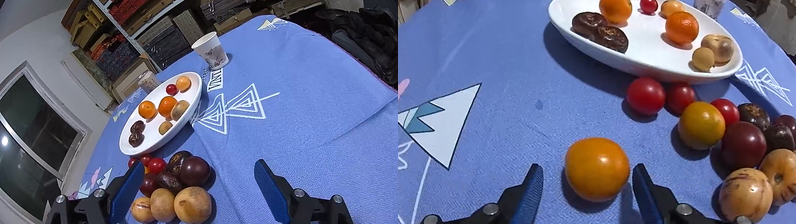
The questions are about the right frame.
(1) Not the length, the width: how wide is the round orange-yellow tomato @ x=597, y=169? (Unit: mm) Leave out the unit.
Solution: 33
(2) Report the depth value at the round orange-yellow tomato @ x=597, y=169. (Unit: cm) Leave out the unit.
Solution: 9.6
